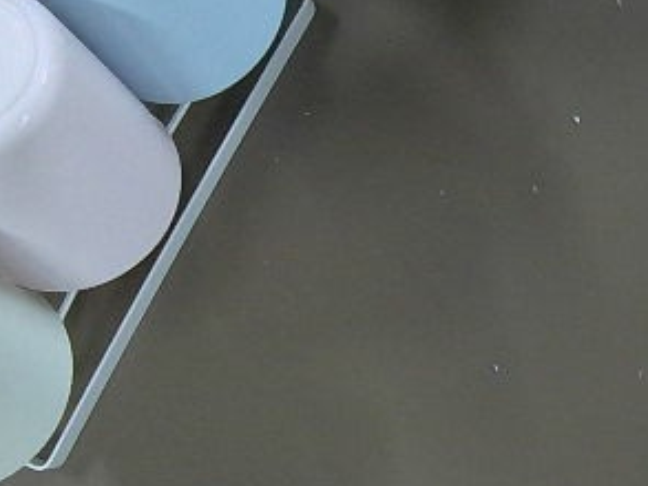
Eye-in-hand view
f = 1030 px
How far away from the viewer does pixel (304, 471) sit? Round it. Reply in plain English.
Close to 42 cm.

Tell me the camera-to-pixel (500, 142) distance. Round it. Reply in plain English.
Pixel (500, 142) sits about 43 cm away.

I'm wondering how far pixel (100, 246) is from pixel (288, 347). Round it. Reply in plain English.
About 11 cm apart.

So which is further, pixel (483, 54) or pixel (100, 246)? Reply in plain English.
I'd go with pixel (483, 54).

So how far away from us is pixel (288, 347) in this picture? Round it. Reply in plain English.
Around 43 cm.

